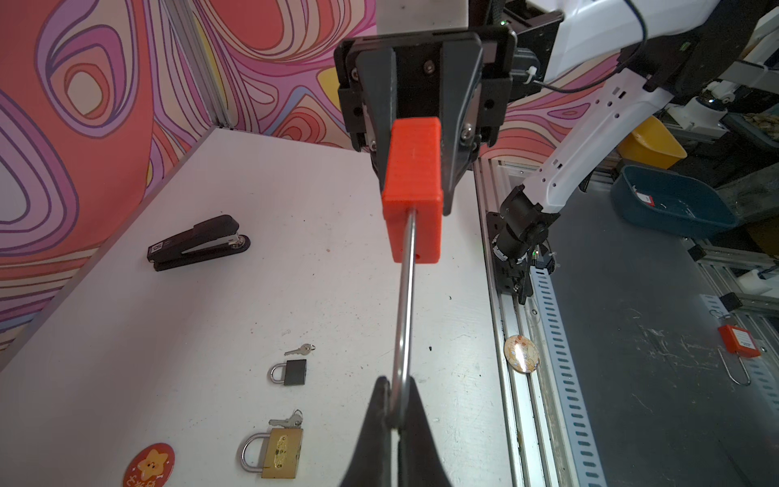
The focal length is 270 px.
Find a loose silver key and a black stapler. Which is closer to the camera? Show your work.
Loose silver key: pixel (300, 349), depth ~ 42.9 cm
Black stapler: pixel (198, 244), depth ~ 47.5 cm
Depths: 42.9 < 47.5
Closer: loose silver key
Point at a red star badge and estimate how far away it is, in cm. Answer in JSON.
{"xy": [148, 464], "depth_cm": 32.9}
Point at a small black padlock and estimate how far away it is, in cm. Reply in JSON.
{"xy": [290, 371], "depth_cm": 40.1}
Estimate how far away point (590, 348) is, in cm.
48.2
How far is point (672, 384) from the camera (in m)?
0.46
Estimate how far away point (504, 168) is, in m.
0.77
